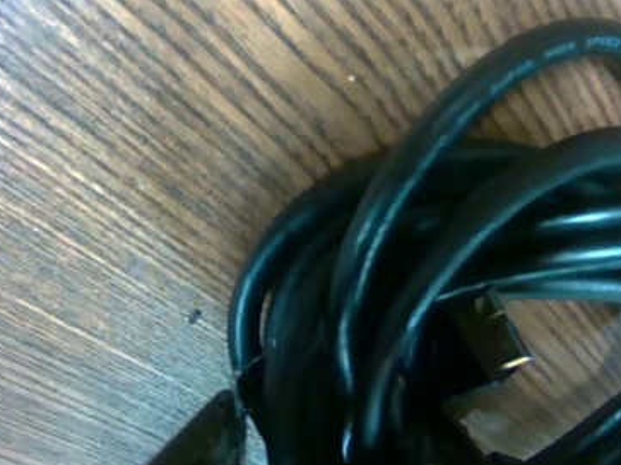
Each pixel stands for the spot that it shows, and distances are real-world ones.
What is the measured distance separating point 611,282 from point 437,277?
1.09 inches

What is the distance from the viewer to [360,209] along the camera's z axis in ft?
0.263

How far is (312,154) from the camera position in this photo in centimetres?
9.0

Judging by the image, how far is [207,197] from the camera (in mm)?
91

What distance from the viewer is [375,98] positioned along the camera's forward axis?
8.7 cm

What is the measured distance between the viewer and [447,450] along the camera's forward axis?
0.072 metres

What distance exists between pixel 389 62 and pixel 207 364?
2.62 inches

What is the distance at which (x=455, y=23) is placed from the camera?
0.272ft

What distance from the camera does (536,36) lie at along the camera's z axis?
0.256 ft

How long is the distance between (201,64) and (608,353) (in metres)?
0.117

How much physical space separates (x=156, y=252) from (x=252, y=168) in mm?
22

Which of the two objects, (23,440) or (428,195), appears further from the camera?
(23,440)

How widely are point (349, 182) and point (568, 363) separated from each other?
8.2cm

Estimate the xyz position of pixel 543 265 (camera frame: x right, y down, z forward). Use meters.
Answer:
(0.034, 0.005, 0.079)

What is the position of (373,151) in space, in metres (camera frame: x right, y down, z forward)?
(0.011, -0.014, 0.092)

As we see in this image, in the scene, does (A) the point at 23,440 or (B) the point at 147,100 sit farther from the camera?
(A) the point at 23,440

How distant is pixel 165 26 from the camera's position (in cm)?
7.6

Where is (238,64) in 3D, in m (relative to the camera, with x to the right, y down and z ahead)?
(-0.010, -0.024, 0.080)

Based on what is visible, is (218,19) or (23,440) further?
(23,440)

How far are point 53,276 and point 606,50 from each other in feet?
0.311

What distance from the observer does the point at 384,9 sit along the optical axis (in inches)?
3.14
